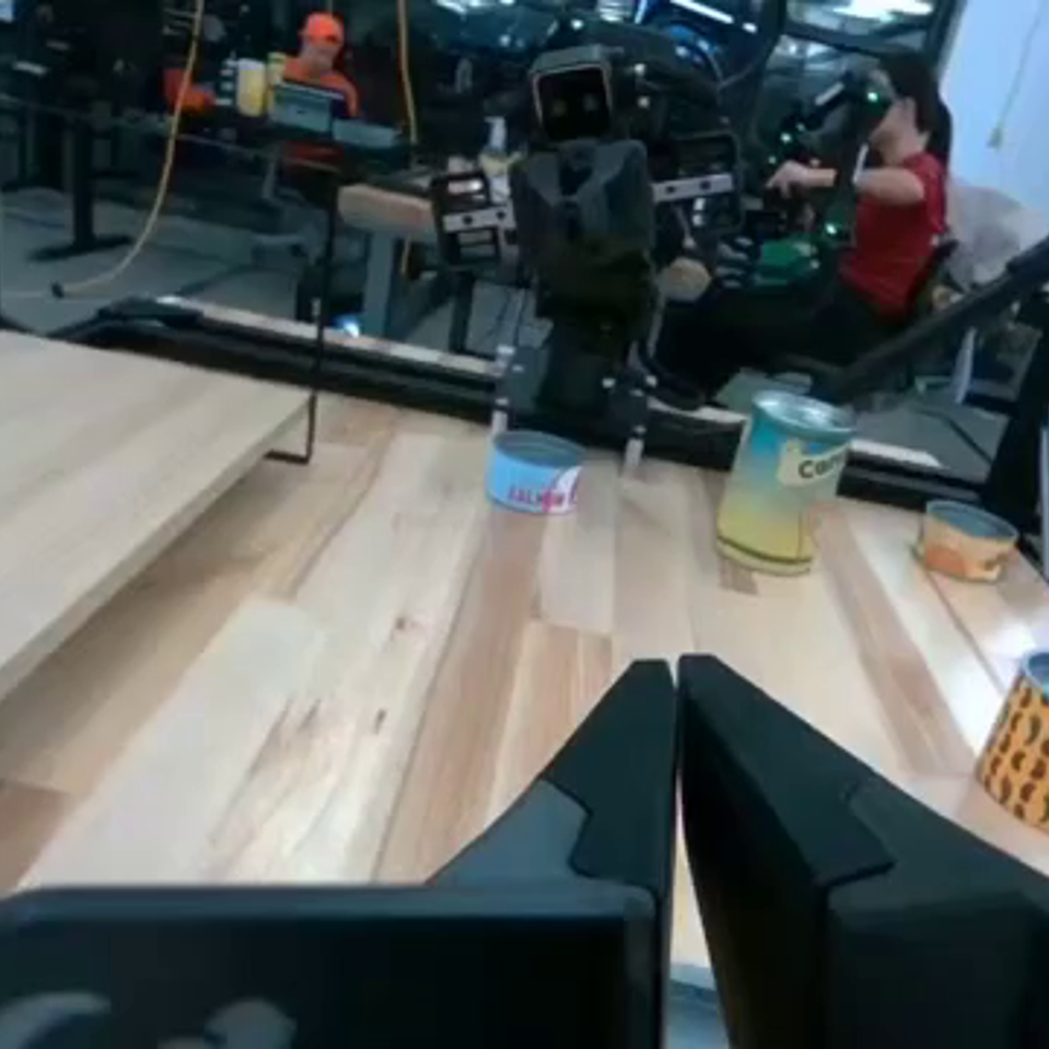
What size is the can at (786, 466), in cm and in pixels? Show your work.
Physical size ≈ 10.9 cm
Edge pixels: (755, 565), (807, 401)
Size in the image = √((807 - 755)² + (565 - 401)²) = 172 px
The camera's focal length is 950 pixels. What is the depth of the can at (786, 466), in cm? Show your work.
Distance from the camera = focal length × physical size / size in the image = 950 × 10.9 / 172 = 60.2 cm
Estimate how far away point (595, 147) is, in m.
0.545
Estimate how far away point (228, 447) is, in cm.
49.2
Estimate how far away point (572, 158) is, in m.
0.545
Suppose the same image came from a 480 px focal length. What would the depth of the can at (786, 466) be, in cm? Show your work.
Distance from the camera = focal length × physical size / size in the image = 480 × 10.9 / 172 = 30.4 cm
